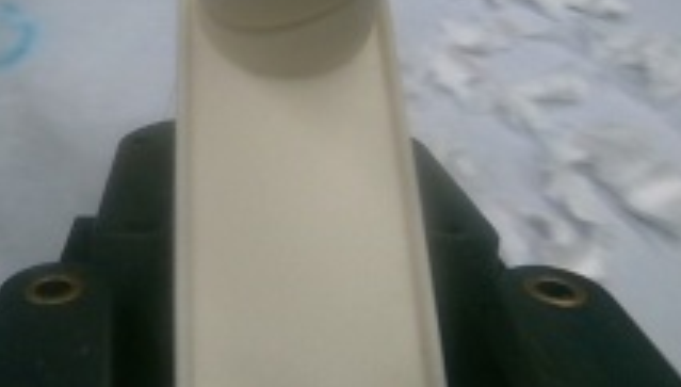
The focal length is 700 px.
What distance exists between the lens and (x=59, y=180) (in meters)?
0.213

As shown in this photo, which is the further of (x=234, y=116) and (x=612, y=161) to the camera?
(x=612, y=161)

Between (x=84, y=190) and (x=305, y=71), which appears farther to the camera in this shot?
(x=84, y=190)

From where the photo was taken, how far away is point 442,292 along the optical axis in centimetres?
8.3

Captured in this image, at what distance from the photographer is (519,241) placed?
238mm

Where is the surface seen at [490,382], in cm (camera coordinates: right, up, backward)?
(1.5, -2.0, -7.7)

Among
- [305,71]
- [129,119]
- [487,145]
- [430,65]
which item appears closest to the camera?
[305,71]

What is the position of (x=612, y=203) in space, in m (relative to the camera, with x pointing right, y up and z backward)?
(0.089, -0.003, -0.255)

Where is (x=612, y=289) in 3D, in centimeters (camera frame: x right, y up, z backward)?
(8.1, -2.9, -23.4)

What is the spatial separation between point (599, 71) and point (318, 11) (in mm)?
232

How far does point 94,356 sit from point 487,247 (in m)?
0.047

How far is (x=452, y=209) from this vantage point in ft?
0.300

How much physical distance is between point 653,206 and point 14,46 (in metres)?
0.234

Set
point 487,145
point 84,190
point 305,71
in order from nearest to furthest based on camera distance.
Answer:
point 305,71 < point 84,190 < point 487,145

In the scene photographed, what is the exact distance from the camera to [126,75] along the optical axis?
0.246 metres

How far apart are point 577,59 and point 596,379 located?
0.837ft

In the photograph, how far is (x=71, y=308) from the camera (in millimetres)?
66

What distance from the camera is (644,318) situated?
9.05 inches

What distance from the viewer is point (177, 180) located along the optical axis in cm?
8.3

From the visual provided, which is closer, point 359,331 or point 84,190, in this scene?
point 359,331

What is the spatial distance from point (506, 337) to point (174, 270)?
35 mm

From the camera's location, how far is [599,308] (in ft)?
0.247
